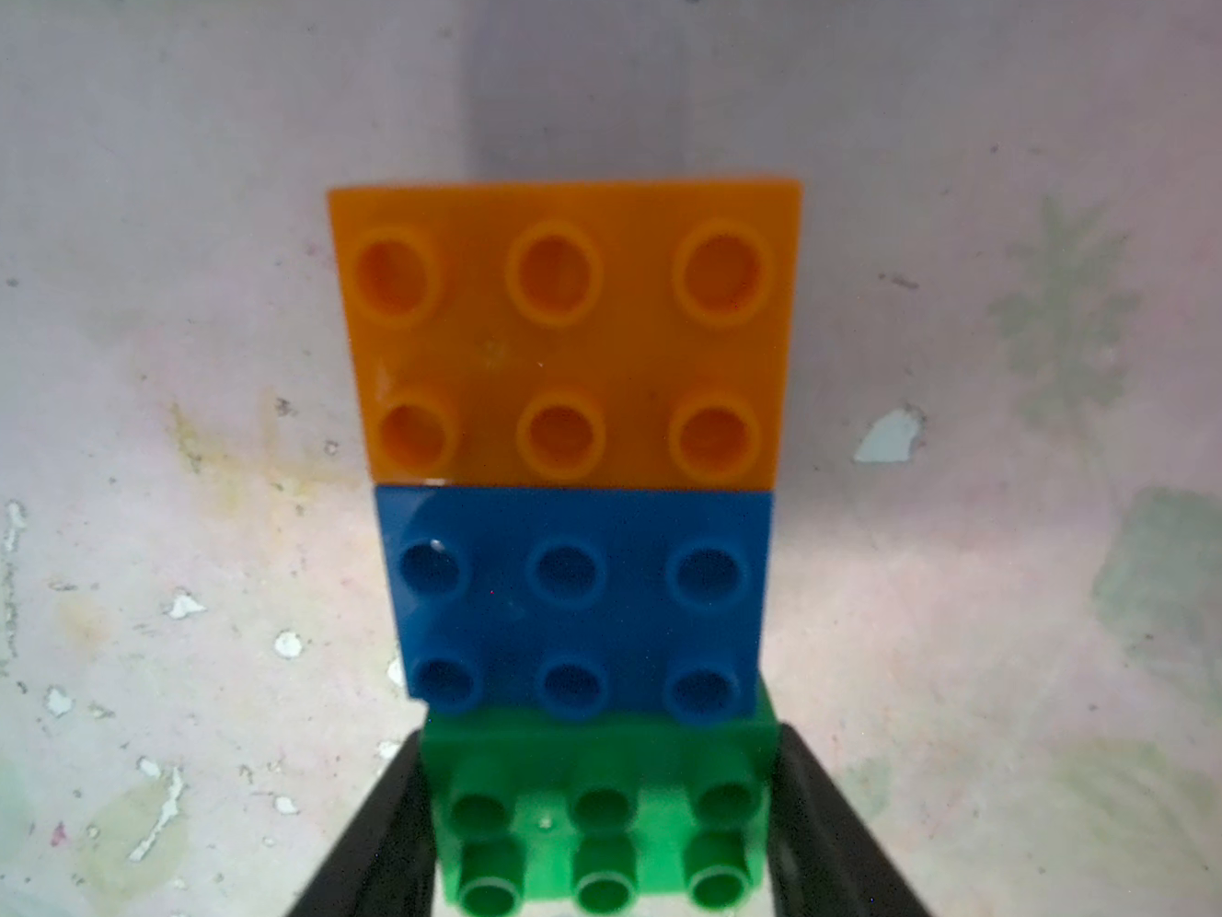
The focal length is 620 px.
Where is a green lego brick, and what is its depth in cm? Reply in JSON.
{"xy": [616, 807], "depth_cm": 8.0}
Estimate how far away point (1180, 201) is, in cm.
9.1
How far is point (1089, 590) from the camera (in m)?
0.115
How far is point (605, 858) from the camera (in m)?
0.082
